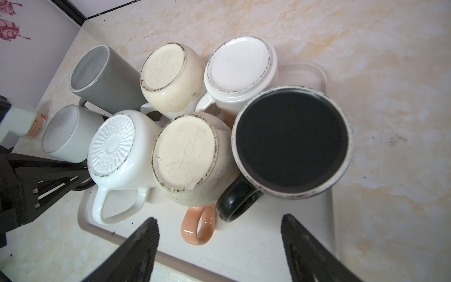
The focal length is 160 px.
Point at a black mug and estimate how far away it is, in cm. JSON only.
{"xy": [292, 141], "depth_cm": 11.0}
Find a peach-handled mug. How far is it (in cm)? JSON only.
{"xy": [188, 156], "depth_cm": 14.0}
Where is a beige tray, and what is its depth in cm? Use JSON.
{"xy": [243, 254], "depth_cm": 17.9}
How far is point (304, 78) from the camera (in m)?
0.22
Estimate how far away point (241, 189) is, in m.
0.12
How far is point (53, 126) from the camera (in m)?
0.22
